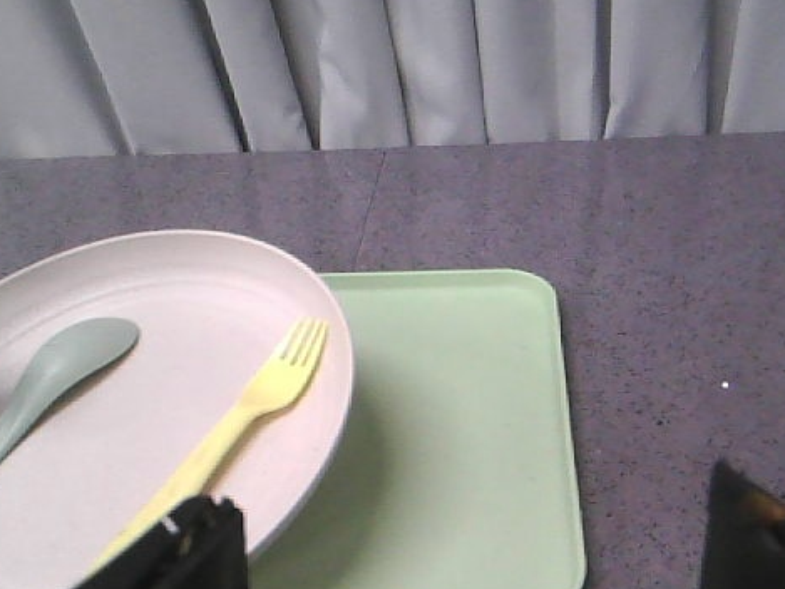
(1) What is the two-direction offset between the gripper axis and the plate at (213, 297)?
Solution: 13.8 cm to the left / 7.6 cm down
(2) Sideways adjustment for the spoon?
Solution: 20.5 cm to the left
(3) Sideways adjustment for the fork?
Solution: 8.8 cm to the left
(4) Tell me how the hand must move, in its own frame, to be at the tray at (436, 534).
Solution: 1.2 cm to the left / 15.2 cm down / 22.1 cm forward
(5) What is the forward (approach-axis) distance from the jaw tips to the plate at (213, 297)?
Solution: 33.7 cm
